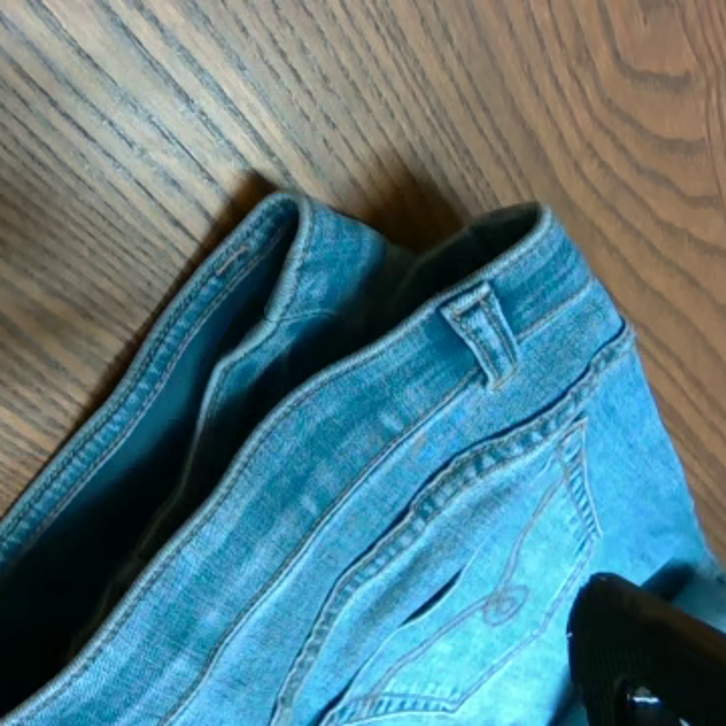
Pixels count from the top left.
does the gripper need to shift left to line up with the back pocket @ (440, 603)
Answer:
no
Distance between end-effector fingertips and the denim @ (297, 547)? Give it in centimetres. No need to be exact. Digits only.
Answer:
9
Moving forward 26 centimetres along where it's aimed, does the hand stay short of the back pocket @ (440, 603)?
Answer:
no
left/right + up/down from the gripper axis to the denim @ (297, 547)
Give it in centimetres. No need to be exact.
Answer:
right 1 and down 5
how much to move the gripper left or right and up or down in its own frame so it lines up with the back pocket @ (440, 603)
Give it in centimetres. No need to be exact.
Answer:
right 7 and down 11
